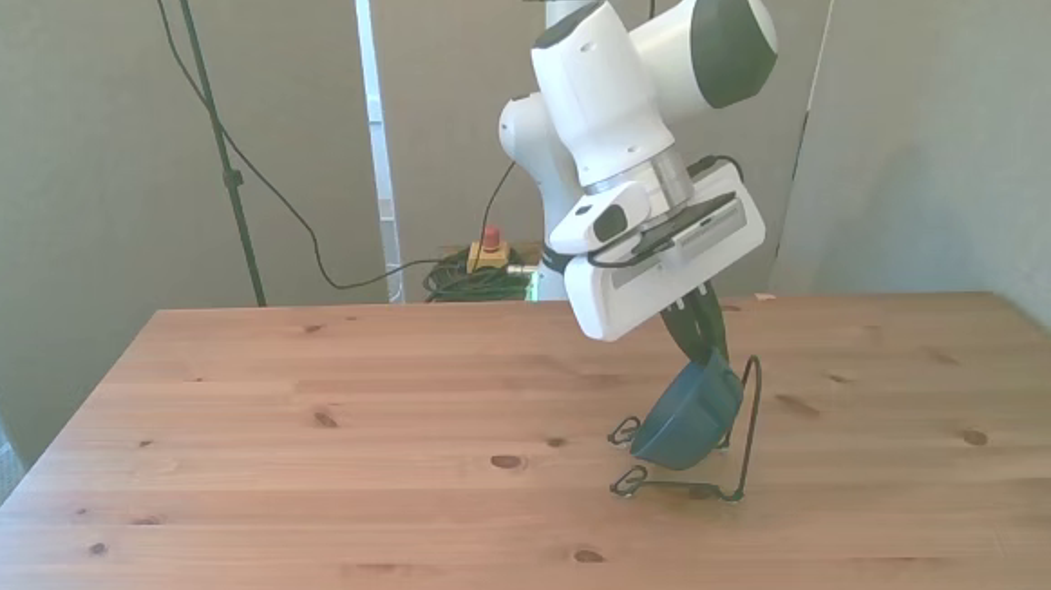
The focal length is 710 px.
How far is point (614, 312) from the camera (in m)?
0.60
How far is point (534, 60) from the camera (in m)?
0.59
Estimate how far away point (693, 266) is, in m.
0.63
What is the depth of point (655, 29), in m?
0.61
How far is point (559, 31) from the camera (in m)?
0.56
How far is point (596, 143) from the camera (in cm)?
57.7
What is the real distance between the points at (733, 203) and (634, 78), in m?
0.15
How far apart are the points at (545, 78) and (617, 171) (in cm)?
9.5
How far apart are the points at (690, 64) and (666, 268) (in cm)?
16.9
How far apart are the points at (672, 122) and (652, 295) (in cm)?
16.1
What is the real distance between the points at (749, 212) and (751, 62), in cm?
13.0
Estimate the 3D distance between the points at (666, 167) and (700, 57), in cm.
9.7
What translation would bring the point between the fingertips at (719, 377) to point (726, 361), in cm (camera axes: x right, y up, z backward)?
0.2, 1.5, 1.2
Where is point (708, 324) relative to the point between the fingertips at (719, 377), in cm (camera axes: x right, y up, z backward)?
-1.8, 4.9, 2.3
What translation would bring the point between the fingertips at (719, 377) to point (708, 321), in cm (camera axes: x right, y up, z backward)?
-1.8, 5.2, 2.3
